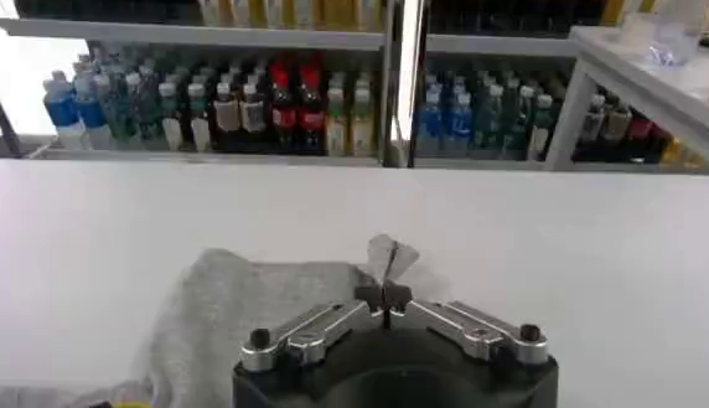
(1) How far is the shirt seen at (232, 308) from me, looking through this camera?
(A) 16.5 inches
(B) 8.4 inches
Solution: (B)
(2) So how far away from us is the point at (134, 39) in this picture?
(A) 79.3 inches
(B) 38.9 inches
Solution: (B)
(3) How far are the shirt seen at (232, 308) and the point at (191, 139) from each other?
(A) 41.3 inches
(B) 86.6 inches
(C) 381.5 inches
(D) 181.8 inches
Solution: (A)
